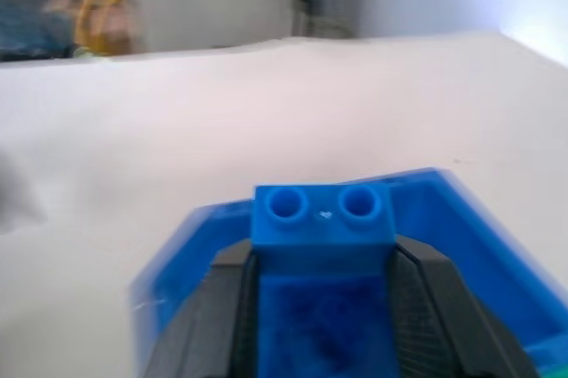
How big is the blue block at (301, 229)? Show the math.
Real span ≈ 3.2 cm
Opposite edges: (251, 231), (393, 228)
Span in the image = √((393 - 251)² + (231 - 228)²) = 142 px
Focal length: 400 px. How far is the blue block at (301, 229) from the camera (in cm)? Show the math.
Depth = focal length · real span / span in the image = 400 · 3.2 / 142 = 9.0 cm
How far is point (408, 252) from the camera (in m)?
0.084
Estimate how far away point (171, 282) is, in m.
0.201
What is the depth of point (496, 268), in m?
0.193
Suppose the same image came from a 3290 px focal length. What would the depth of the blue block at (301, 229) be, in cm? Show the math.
Depth = focal length · real span / span in the image = 3290 · 3.2 / 142 = 74.1 cm
